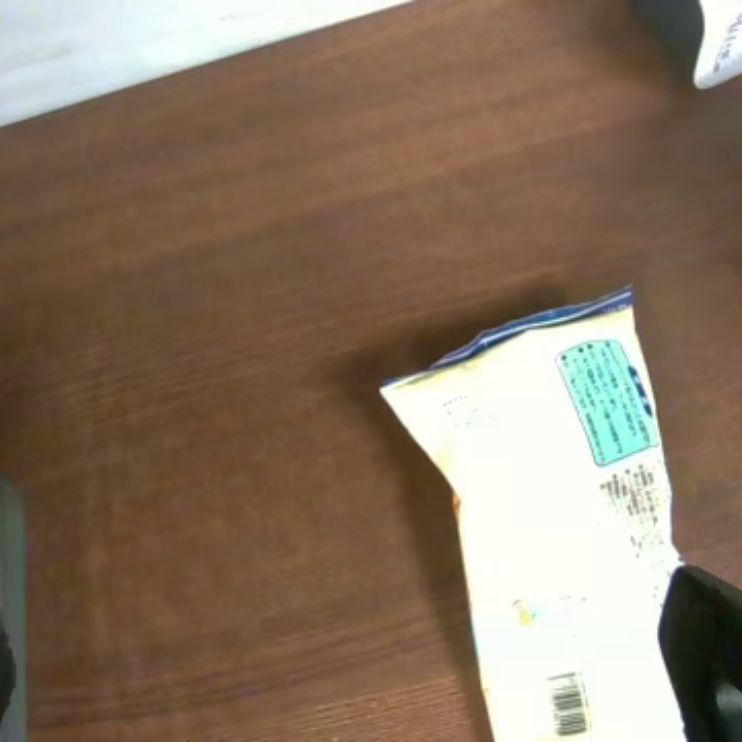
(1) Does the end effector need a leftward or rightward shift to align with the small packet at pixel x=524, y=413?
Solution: Right
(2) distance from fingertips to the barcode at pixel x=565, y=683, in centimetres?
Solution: About 26 cm
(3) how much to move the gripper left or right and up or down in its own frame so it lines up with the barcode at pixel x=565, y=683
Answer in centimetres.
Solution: 11 cm to the right, 19 cm down
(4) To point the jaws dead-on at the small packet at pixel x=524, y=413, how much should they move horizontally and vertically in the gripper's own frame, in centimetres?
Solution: 9 cm to the right, 9 cm down
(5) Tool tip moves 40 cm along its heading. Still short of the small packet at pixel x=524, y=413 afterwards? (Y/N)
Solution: N
